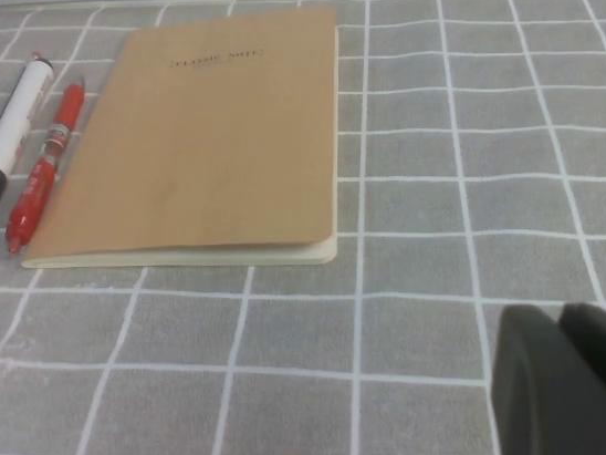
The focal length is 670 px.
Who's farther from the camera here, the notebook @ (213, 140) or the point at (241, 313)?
notebook @ (213, 140)

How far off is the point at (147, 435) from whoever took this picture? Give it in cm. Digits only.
23.7

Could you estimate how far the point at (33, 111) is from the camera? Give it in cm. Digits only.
37.7

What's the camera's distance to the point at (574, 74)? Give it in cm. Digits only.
37.2

